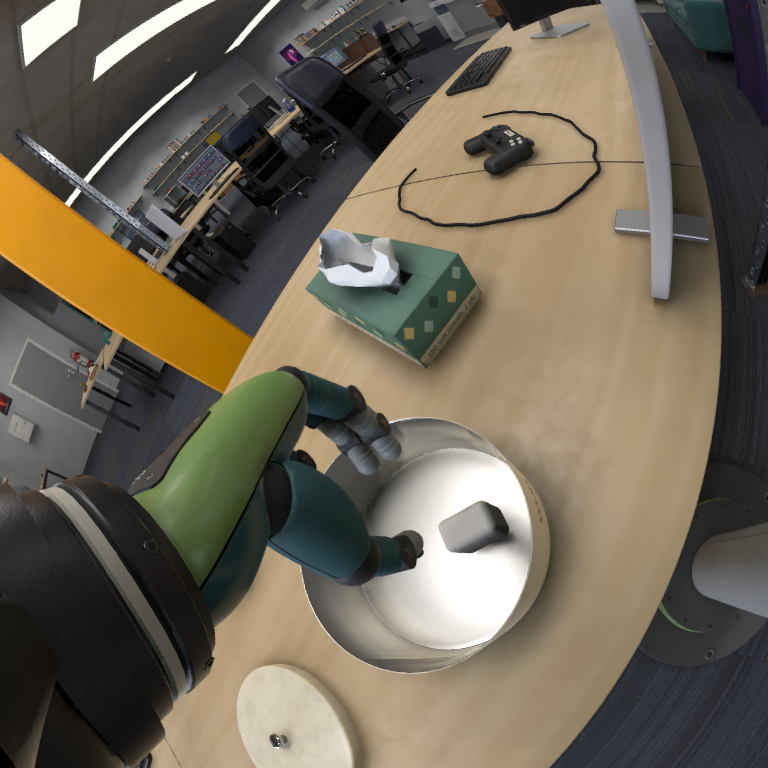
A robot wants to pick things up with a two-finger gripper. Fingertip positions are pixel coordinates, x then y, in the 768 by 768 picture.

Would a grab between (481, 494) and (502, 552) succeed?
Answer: Yes

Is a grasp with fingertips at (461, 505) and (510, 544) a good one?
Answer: Yes

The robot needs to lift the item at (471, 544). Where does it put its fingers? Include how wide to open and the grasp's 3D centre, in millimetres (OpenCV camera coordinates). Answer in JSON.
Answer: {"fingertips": [[466, 504], [491, 556]], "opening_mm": 50, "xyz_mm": [77, 119, 262]}

